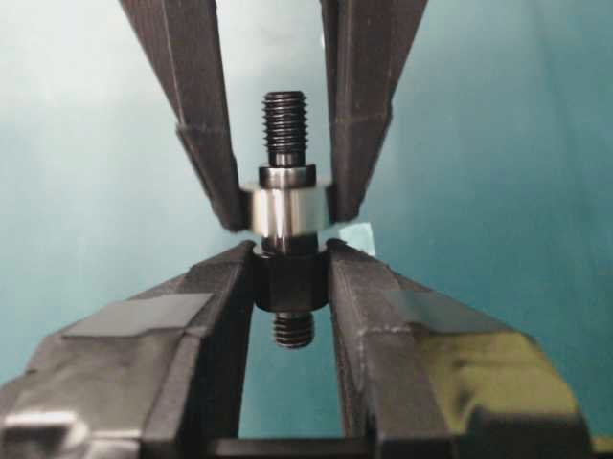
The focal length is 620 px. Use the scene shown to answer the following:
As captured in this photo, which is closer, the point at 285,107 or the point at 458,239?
the point at 285,107

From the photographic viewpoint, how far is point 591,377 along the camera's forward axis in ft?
0.652

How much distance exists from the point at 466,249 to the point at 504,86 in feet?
0.213

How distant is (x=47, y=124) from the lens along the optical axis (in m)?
0.258

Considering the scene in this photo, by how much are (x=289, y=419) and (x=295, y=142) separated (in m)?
0.104

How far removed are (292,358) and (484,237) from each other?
0.078 metres

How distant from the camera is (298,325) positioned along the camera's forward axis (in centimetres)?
15.4

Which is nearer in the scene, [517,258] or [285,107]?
[285,107]

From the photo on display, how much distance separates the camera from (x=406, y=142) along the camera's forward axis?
231 millimetres

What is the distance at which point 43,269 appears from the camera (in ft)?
0.774

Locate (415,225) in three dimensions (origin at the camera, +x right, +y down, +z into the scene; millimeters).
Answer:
(40, -5, 220)

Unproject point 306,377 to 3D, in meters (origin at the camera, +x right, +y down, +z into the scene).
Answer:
(0.001, 0.047, 0.211)

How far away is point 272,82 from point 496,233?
101 millimetres

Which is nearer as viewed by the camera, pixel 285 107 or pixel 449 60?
pixel 285 107

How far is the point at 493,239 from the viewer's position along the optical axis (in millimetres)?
215

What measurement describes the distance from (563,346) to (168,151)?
0.161 metres

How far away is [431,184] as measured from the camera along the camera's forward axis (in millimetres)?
225

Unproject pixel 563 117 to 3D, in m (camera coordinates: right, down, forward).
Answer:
(0.095, -0.044, 0.226)

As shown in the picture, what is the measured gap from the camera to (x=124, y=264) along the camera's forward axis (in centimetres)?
23.2

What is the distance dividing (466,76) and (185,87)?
0.507 ft

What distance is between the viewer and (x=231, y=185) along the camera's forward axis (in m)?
0.139
